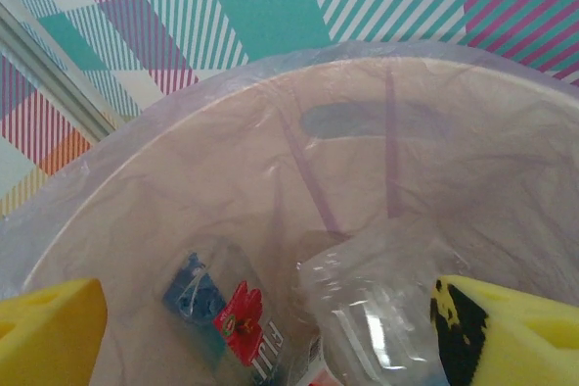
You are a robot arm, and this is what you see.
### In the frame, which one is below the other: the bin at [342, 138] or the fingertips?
the fingertips

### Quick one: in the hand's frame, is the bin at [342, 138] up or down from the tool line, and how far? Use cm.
down: 2.6 centimeters

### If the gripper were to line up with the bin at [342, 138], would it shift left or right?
right

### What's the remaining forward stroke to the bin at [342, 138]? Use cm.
~15.3 centimeters

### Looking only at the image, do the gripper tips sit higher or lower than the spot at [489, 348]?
higher

